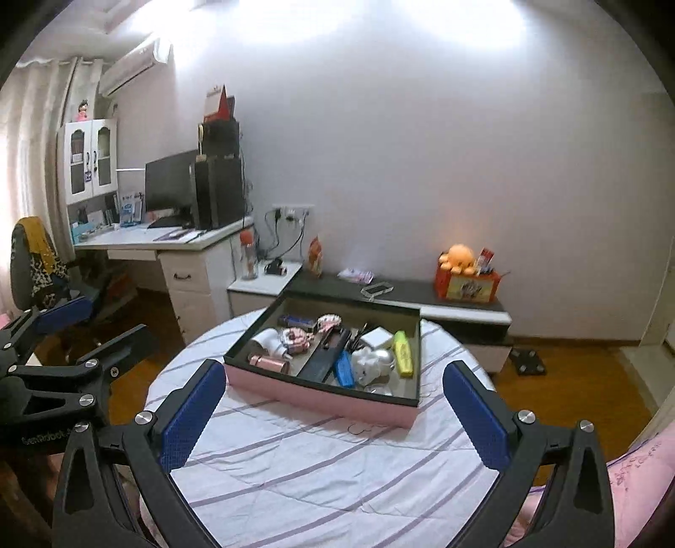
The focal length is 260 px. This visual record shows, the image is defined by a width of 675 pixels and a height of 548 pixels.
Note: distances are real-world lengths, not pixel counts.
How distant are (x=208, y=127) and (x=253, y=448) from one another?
54.54 inches

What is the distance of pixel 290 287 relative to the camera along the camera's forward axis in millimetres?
1375

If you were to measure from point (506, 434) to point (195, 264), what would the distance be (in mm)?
1245

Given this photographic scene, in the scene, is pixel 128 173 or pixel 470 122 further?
pixel 128 173

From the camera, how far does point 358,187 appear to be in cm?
131.8

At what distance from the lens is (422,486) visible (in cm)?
22.2

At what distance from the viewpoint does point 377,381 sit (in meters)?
0.382

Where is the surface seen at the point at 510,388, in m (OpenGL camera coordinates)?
(1.021, -0.572, -1.159)

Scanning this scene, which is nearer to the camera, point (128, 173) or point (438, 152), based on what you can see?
point (438, 152)

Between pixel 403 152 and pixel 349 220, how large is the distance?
0.485 metres

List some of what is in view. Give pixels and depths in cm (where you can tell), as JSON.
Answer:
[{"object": "yellow highlighter", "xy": [403, 353], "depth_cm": 42.5}, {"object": "long black case", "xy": [326, 358], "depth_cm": 39.8}, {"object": "chair", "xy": [33, 270]}]

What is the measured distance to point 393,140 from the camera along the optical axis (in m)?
1.166

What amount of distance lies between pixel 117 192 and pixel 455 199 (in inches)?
103.46

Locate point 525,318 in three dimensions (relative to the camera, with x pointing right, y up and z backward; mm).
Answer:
(1326, -203, -1422)

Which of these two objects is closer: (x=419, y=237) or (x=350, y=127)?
(x=350, y=127)

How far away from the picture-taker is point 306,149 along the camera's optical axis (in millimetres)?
1272

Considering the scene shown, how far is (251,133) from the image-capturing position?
1276 millimetres

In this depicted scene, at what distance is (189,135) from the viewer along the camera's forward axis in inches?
52.29
